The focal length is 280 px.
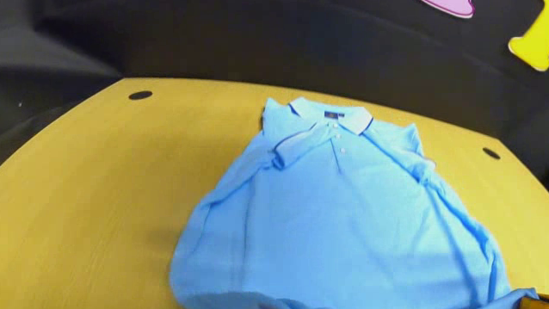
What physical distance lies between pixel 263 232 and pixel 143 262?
120mm

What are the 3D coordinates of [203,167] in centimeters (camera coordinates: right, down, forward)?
(-9.0, 1.6, 34.7)

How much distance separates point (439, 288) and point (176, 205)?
287 mm

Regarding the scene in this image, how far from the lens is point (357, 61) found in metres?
0.57

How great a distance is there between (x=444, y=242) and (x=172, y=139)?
39.9 cm

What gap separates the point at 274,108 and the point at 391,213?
11.95 inches

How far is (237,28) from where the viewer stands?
1.748 ft

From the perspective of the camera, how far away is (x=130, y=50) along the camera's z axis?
0.57 meters

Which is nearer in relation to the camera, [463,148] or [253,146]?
[253,146]

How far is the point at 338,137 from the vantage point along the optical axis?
44.9 centimetres

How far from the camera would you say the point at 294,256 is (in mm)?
233

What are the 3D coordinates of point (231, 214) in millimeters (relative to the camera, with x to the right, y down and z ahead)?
(-45, 67, 271)

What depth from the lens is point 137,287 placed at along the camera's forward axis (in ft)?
0.62

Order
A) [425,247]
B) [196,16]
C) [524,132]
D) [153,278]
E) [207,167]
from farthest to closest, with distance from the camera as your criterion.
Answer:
1. [524,132]
2. [196,16]
3. [207,167]
4. [425,247]
5. [153,278]

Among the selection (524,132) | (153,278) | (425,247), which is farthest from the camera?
(524,132)

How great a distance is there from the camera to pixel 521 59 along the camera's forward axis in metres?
0.46

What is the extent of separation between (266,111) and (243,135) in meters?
0.08

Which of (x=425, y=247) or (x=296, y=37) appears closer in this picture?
(x=425, y=247)

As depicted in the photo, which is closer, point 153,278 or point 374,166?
point 153,278

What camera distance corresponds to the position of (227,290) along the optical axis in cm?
19.5

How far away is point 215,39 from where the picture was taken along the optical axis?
0.56 metres

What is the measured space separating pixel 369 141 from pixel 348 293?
1.036ft

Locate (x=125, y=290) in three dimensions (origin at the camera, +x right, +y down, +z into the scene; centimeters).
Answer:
(-13.3, 12.0, 18.5)
